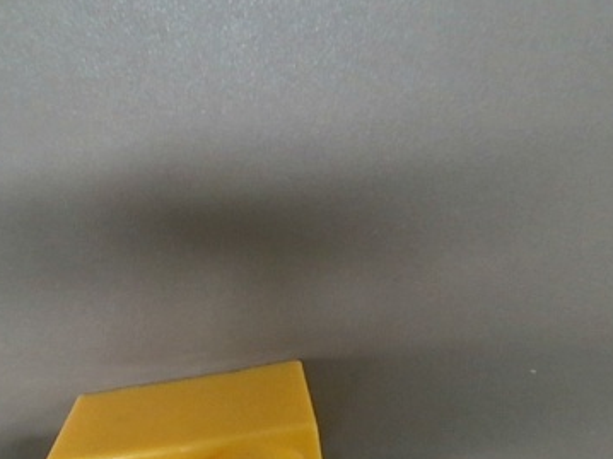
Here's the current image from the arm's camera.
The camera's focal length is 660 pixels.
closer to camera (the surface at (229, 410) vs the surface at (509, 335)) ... The surface at (229, 410)
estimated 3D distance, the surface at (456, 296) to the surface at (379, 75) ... 61 millimetres
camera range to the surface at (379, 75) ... 169 millimetres
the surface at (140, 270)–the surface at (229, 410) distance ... 43 millimetres
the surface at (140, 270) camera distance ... 169 millimetres
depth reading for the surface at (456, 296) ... 182 millimetres
